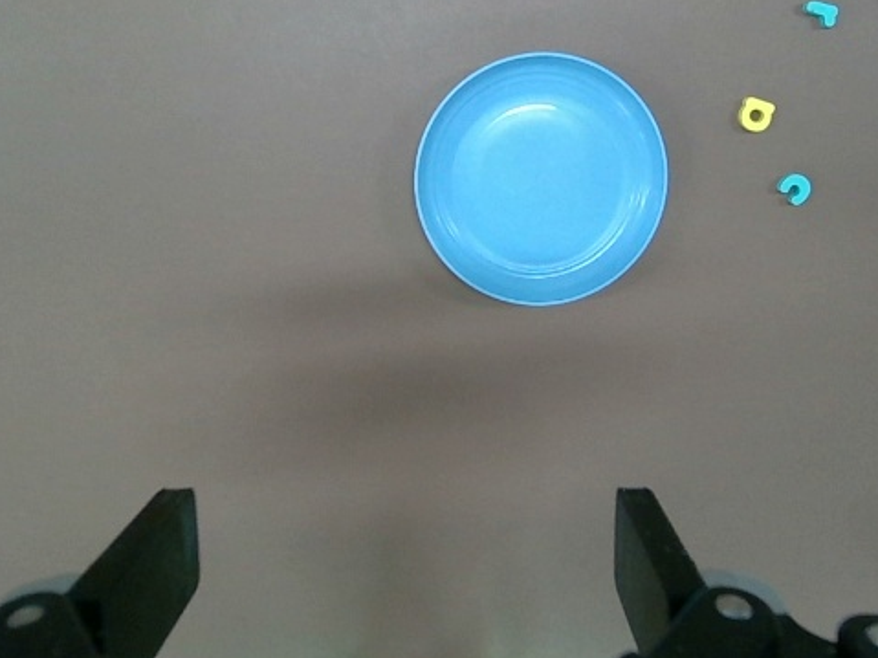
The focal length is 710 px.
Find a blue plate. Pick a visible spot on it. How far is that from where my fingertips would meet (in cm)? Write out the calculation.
Where the fingertips would meet: pixel (408, 503), depth ≈ 16.4 cm
Blue plate: pixel (543, 158), depth ≈ 56.4 cm
Ahead = object depth - fingertip depth = 56.4 - 16.4 = 40.0 cm
Right of the fingertips ≈ 8.2 cm
Down from the fingertips ≈ -12.3 cm
Straight-line distance = √(ahead² + right² + down²) = √(40.0² + 8.2² + (-12.3)²) = 42.6 cm
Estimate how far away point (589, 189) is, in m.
0.569
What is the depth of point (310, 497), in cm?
61.9
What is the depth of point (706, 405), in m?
0.614
